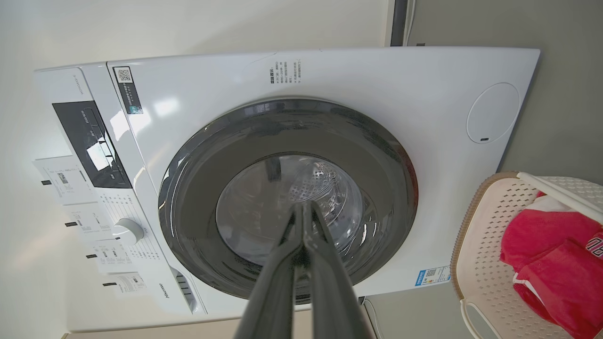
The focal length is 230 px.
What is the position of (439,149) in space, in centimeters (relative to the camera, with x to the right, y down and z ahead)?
(24.9, -3.6, 41.2)

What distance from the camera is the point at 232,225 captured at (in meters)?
0.47

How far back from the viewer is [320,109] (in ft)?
1.03

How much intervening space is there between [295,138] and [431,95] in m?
0.22

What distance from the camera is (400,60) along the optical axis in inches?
12.78

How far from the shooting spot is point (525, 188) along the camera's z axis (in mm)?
348

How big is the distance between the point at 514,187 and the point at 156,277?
739 mm

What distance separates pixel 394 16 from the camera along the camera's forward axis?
1.966 feet

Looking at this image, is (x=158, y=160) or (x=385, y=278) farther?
(x=385, y=278)

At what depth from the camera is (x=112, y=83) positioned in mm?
325

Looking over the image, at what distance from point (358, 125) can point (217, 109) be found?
0.21m

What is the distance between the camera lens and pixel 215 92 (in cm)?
33.2

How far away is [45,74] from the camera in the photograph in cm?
31.9

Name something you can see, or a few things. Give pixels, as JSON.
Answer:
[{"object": "laundry basket", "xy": [485, 235]}]

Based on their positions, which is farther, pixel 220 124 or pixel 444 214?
pixel 444 214

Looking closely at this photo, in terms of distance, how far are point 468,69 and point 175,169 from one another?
47.0 centimetres

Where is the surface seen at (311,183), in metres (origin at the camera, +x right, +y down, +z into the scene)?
(0.022, 0.029, 0.463)
